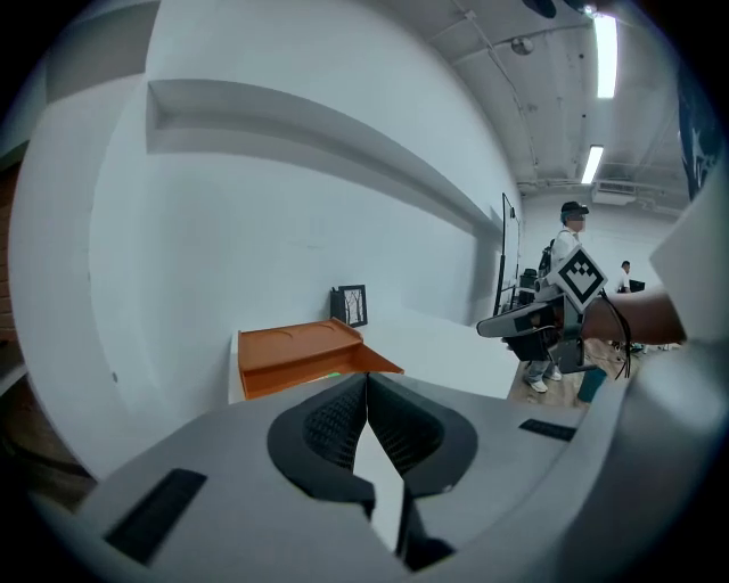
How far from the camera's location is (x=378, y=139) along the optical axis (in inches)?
23.29

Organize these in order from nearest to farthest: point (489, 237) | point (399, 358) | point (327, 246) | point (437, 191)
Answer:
point (399, 358) → point (327, 246) → point (437, 191) → point (489, 237)

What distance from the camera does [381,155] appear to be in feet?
2.35

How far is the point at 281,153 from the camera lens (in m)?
0.50

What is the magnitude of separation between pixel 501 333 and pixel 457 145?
1.45m

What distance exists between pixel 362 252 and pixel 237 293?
532 millimetres

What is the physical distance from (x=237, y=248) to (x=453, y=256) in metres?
1.44

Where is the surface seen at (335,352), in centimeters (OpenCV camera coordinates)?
(-6.5, 13.5, 36.0)

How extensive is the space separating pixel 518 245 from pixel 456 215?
175.3 cm

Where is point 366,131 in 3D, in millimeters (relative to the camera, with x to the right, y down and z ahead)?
(3, -640, 544)

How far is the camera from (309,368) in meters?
0.33

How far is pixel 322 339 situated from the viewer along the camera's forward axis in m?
0.39

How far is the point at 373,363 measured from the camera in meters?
0.36

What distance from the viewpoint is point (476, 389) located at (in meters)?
0.31

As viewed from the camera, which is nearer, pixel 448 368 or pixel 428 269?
pixel 448 368

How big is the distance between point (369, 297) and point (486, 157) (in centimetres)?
210.3

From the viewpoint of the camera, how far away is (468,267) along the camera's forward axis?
1.55 m

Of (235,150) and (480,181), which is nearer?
(235,150)

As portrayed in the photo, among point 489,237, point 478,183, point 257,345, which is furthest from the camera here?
point 489,237

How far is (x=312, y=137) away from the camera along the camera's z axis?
54.9 centimetres

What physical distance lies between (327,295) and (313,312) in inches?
3.49

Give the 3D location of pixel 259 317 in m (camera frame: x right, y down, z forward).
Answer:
(-0.371, 0.092, 0.543)

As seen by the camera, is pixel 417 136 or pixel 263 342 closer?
pixel 263 342
